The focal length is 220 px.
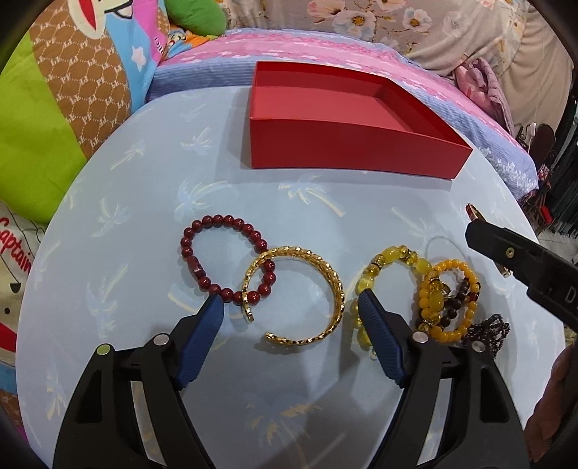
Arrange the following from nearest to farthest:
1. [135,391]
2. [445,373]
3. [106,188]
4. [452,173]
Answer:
[445,373]
[135,391]
[106,188]
[452,173]

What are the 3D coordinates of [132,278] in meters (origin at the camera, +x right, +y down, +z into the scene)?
(-0.104, 0.030, 0.119)

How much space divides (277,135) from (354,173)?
0.260 ft

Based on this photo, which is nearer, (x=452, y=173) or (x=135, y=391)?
(x=135, y=391)

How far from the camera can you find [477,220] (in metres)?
0.097

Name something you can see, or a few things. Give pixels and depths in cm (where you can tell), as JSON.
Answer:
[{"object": "yellow bead bracelet", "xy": [394, 254]}, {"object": "wide gold cuff", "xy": [336, 289], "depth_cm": 12.9}, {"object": "dark red bead bracelet", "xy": [202, 231]}, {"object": "orange bead bracelet", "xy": [452, 267]}, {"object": "open-topped red box", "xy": [347, 144], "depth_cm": 17.5}]

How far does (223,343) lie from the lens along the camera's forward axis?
0.106 m

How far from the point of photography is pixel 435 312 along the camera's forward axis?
0.110 m

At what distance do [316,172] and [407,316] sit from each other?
0.137 m

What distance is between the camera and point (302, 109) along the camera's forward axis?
0.267 m

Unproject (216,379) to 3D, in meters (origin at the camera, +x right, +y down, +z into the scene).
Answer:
(-0.039, 0.077, 0.095)

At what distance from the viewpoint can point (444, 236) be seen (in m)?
0.162

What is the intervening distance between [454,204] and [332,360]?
20.2cm

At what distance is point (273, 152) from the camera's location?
6.80 inches

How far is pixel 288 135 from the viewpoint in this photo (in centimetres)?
16.0

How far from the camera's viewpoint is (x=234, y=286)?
0.126 meters

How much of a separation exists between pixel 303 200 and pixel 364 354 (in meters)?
0.116

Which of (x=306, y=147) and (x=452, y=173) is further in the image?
(x=452, y=173)
